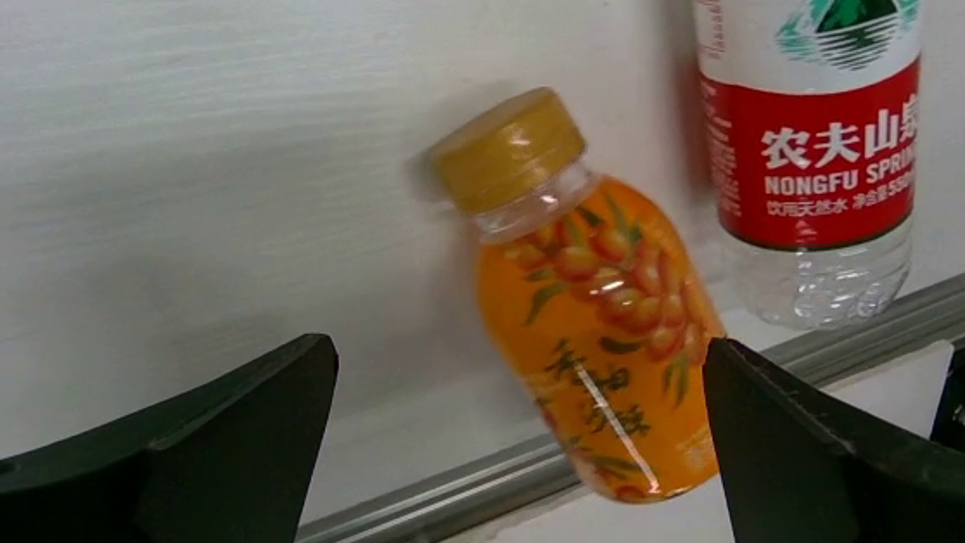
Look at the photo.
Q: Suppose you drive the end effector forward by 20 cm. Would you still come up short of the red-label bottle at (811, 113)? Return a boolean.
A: False
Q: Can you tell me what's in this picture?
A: Two black gripper fingers frame a small orange bottle with berries on its label, lying on a pale surface near a Nongfu Spring water bottle and a grey metal strip.
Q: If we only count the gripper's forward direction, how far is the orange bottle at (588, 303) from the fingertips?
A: 2.1 cm
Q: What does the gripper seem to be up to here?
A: It seems to be reaching to pick up the small orange bottle between its fingers.
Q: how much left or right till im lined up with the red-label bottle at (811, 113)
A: Right by 8.0 cm
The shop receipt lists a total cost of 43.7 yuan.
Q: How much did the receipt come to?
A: 43.7 yuan
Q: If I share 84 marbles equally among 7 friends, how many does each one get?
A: 12 marbles
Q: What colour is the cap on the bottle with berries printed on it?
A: The cap is a golden yellow.
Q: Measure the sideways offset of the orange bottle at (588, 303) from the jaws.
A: Right by 1.7 cm
